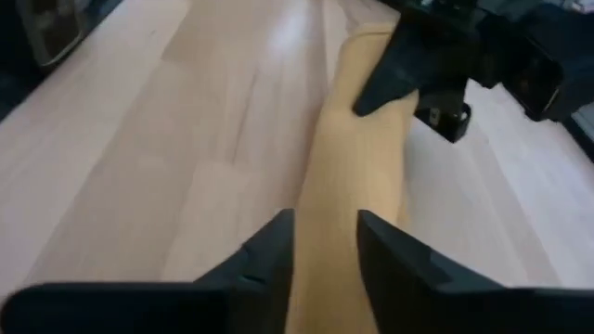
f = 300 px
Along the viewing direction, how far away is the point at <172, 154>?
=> Approx. 17.6 centimetres.
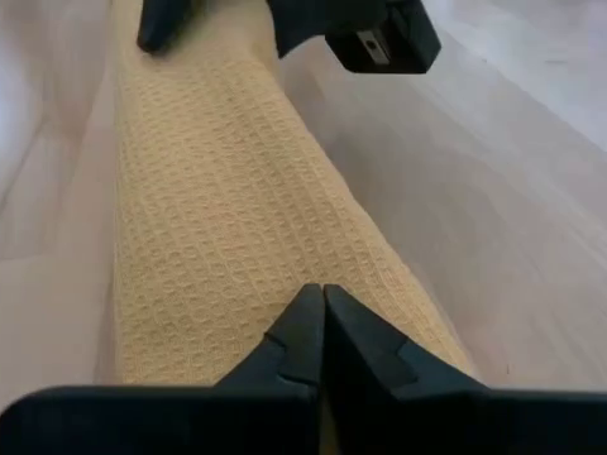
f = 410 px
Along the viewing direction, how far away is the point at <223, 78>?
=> Approx. 13.8 centimetres.
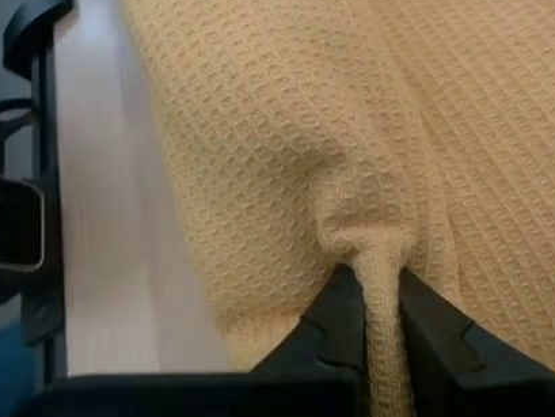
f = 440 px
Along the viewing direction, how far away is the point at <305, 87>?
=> Approx. 10.8 centimetres.
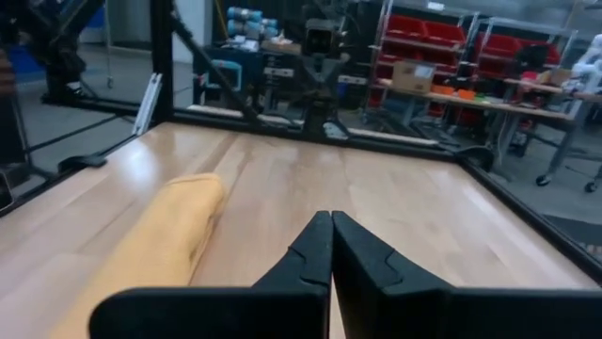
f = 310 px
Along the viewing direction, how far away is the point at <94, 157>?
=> Approx. 48.3 centimetres.
